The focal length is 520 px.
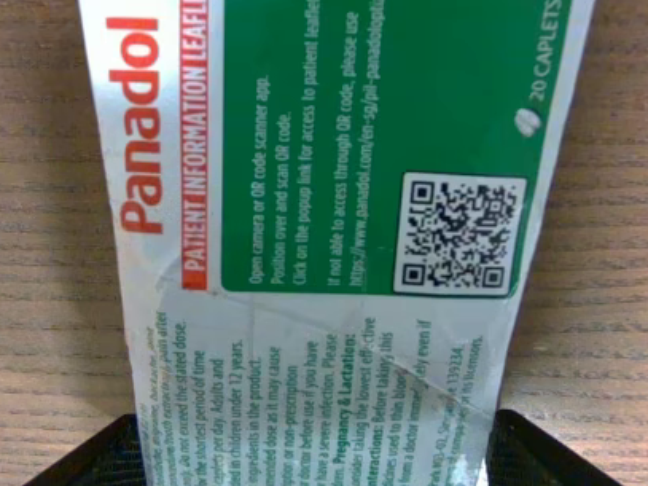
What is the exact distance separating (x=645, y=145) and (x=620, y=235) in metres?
0.01

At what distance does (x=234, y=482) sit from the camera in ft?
0.22

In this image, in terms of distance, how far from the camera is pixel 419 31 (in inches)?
1.99

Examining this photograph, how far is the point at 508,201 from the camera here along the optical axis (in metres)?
0.06

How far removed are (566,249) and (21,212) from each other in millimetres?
94

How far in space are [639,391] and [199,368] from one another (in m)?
0.08

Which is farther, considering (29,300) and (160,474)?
(29,300)

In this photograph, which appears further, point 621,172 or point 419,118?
point 621,172

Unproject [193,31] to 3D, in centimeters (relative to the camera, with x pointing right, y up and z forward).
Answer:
(-1.3, 2.0, 5.0)

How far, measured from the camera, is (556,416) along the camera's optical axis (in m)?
0.10

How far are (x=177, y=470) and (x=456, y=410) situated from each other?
36mm

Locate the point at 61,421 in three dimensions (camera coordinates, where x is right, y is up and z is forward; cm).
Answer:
(-5.3, -3.6, 10.0)

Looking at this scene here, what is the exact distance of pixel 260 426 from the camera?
6.3 cm

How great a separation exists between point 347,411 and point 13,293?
6.8 cm

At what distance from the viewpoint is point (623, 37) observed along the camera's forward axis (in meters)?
0.08

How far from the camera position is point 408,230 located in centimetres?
5.6

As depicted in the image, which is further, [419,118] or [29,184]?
[29,184]

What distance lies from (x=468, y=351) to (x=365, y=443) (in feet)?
0.06

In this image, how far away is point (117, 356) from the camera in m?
0.10

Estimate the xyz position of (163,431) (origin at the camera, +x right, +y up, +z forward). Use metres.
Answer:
(-0.020, -0.024, 0.064)

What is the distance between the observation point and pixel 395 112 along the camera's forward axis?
52mm
